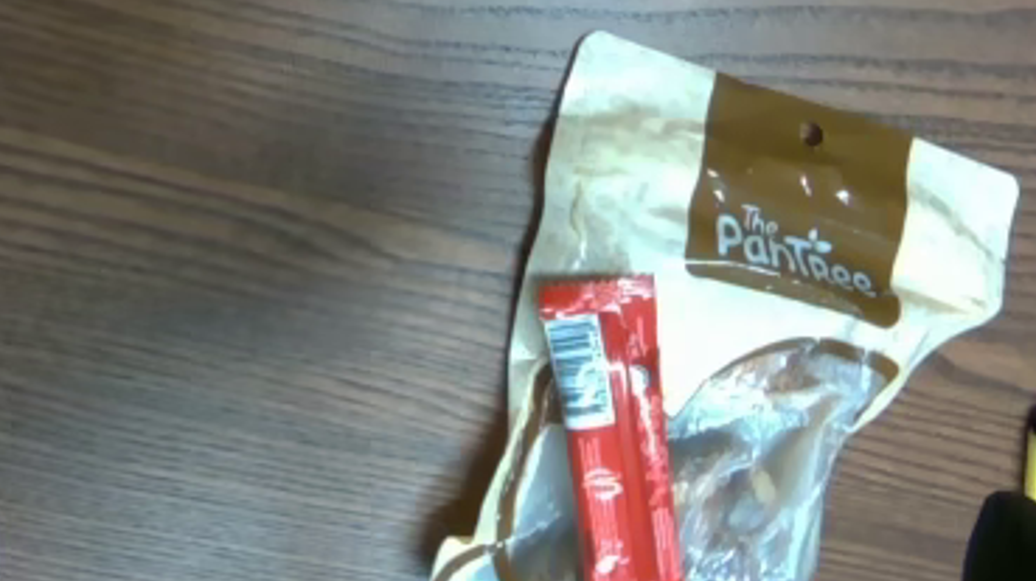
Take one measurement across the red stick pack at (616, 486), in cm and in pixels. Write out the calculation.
Physical size ~ 2.7 cm
Edges: (578, 490), (670, 481)
Apparent size = sqrt((670 - 578)**2 + (490 - 481)**2) = 92 px
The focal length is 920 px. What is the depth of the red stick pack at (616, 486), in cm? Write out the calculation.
Distance from the camera = focal length * physical size / apparent size = 920 * 2.7 / 92 = 27.0 cm
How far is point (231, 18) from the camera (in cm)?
25.8
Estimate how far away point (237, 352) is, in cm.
28.1
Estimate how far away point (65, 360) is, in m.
0.276
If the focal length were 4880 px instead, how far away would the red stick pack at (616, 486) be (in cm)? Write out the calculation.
Distance from the camera = focal length * physical size / apparent size = 4880 * 2.7 / 92 = 143.2 cm
